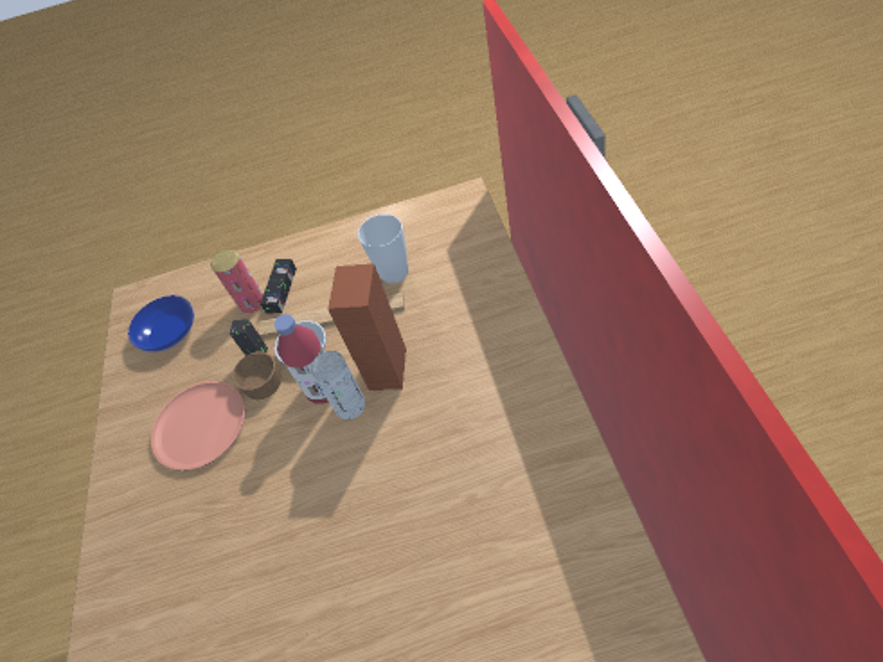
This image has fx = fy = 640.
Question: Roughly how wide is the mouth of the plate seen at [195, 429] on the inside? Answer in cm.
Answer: 15.8 cm.

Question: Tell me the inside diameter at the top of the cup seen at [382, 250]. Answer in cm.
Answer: 7.9 cm.

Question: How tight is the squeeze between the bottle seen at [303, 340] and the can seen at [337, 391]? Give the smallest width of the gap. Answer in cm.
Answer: 0.9 cm.

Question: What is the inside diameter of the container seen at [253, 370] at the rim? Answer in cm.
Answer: 7.0 cm.

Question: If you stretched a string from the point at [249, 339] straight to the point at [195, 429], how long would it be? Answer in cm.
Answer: 17.7 cm.

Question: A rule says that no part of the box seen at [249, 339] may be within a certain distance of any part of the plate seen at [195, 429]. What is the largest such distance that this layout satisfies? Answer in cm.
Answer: 5.6 cm.

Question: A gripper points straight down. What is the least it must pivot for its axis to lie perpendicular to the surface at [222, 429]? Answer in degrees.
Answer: 1 deg.

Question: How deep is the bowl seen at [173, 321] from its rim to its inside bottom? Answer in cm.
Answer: 3.2 cm.

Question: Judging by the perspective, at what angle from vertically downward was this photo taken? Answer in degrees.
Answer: 36 deg.

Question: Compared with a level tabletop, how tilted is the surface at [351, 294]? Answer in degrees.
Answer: 0 deg.

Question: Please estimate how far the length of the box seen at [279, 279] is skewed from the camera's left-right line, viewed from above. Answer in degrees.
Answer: 84 deg.

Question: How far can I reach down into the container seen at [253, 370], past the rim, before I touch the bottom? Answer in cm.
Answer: 3.4 cm.

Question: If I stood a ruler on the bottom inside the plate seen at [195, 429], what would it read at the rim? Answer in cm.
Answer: 0.9 cm.

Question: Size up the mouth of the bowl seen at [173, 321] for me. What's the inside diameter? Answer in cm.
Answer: 12.4 cm.

